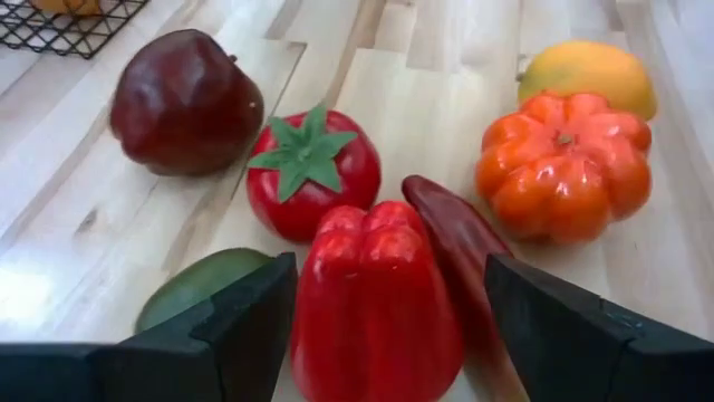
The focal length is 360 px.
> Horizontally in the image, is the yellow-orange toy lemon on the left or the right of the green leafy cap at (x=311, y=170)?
right
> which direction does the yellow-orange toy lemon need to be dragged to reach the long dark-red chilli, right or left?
left
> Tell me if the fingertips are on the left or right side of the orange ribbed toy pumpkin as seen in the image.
left
